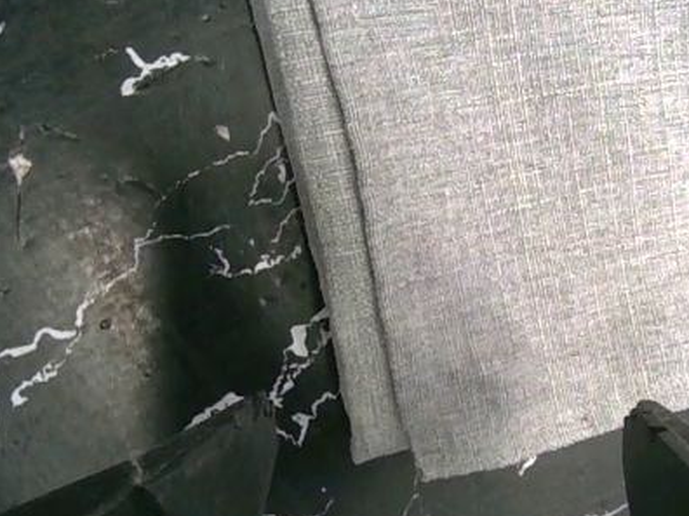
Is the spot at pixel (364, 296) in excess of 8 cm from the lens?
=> Yes.
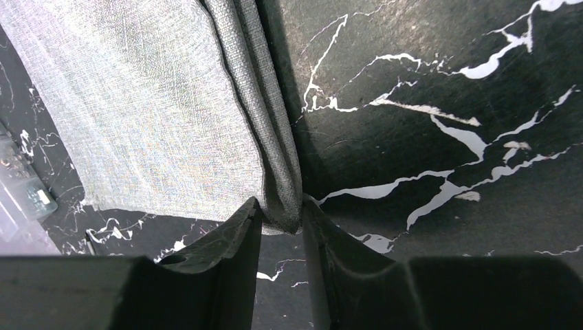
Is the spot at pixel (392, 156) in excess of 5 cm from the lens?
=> Yes.
